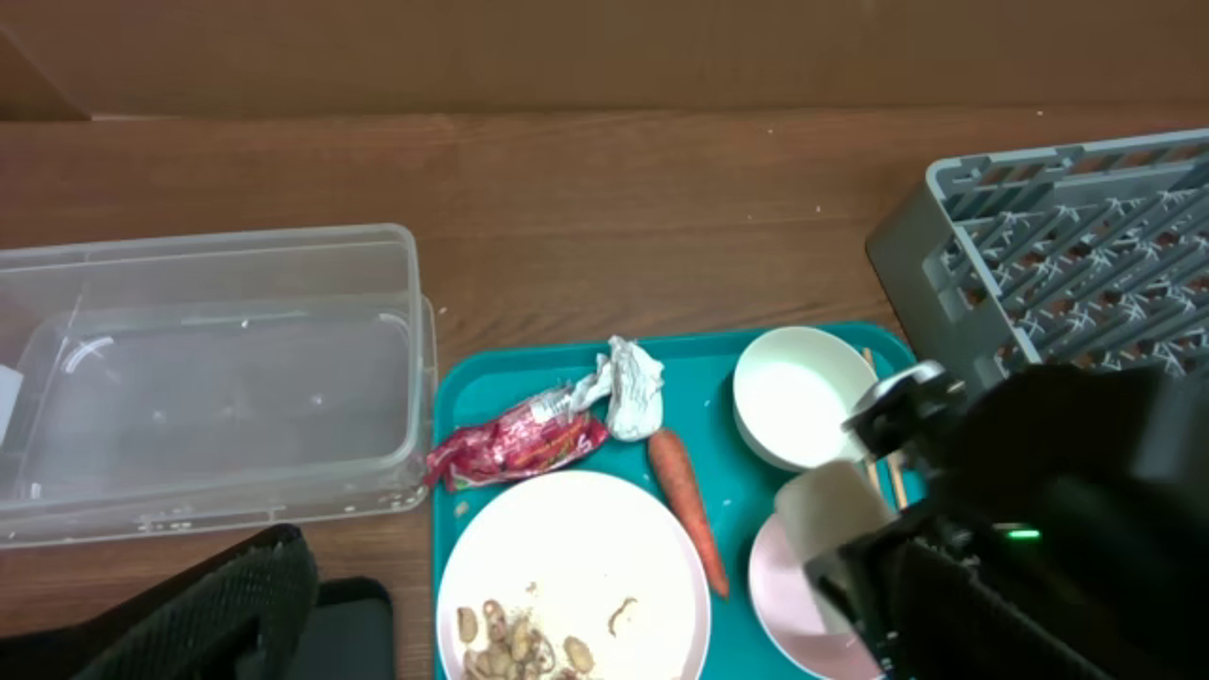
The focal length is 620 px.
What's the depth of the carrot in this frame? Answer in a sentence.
In this image, the depth of the carrot is roughly 18.5 inches.
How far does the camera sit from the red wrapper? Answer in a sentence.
The camera is separated from the red wrapper by 18.2 inches.
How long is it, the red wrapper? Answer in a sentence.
End to end, the red wrapper spans about 5.1 inches.
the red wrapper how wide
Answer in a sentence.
A grasp on the red wrapper requires a jaw opening of about 1.9 inches.
